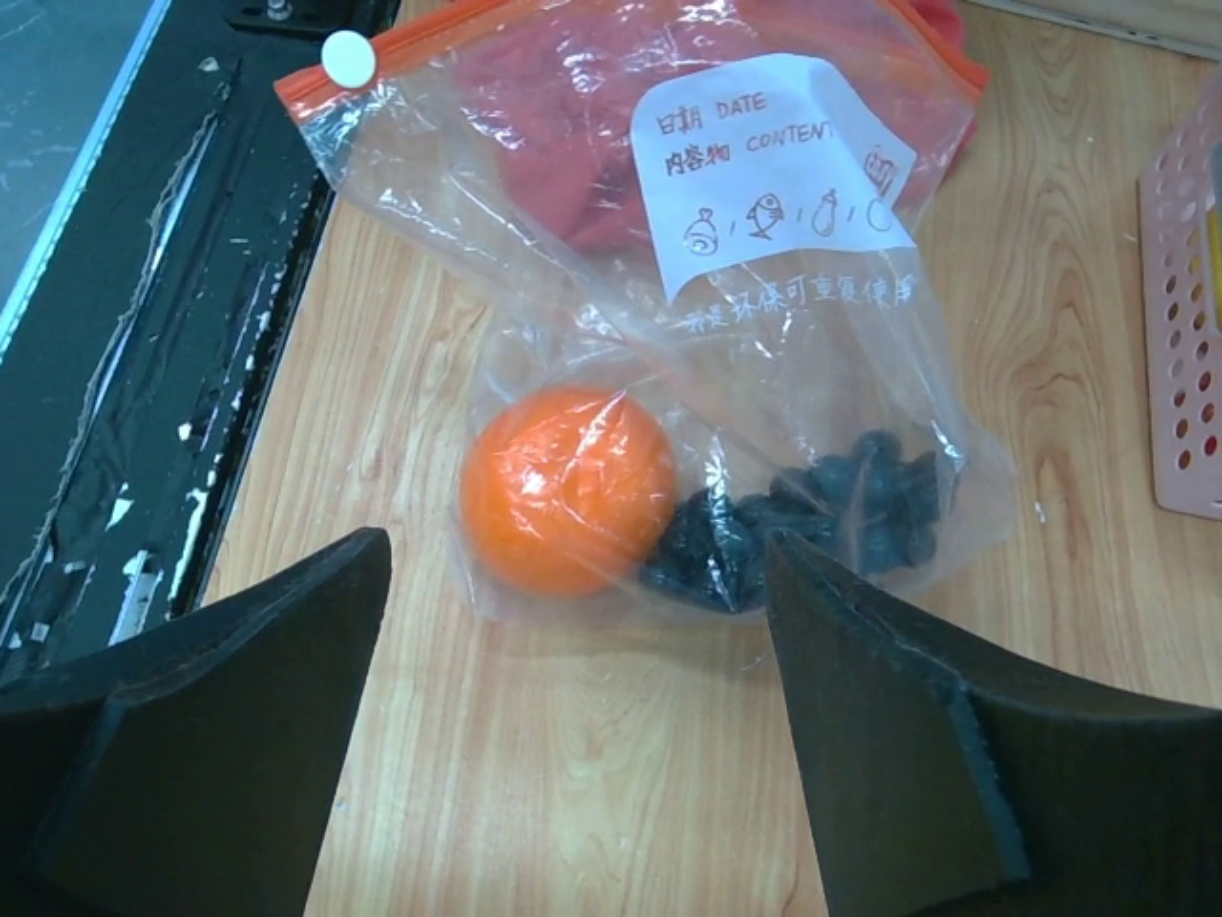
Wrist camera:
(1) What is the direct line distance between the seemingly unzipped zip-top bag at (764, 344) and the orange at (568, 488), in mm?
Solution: About 87 mm.
